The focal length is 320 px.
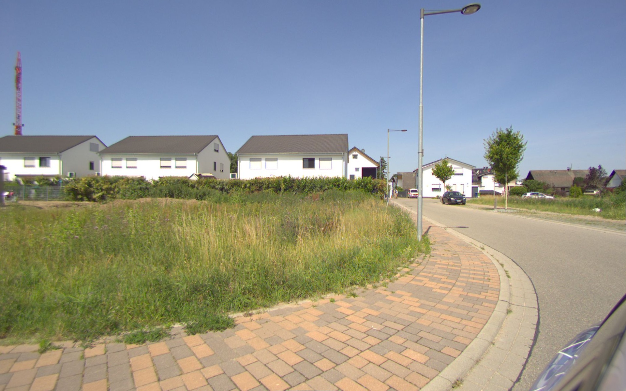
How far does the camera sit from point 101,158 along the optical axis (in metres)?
44.2

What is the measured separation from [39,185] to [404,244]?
1813 inches

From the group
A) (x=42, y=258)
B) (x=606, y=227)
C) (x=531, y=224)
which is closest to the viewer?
(x=42, y=258)

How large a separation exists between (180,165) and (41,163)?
2016 centimetres

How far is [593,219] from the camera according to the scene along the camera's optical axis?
14565mm

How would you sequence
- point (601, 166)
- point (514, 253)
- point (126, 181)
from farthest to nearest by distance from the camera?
1. point (601, 166)
2. point (126, 181)
3. point (514, 253)

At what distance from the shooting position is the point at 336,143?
42.2m

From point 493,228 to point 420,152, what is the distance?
5755mm

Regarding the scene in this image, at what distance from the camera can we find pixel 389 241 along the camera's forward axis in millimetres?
7396

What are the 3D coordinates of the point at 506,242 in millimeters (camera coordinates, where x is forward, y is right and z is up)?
(9198, 5613, -1390)

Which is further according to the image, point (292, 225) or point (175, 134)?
point (175, 134)

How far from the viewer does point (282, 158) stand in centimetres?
4137

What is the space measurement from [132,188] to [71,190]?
21.1 ft

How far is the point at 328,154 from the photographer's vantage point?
40469mm

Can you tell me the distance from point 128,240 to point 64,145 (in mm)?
52011

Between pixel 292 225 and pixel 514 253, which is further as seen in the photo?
pixel 292 225

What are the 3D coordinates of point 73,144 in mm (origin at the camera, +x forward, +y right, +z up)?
(46995, -34107, 6587)

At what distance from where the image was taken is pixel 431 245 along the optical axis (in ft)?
27.0

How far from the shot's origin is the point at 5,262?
4.65m

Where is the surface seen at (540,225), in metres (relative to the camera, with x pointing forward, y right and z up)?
(12.99, 9.32, -1.31)

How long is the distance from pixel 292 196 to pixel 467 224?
13977mm

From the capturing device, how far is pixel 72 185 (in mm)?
30161

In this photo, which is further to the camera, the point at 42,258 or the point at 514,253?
the point at 514,253
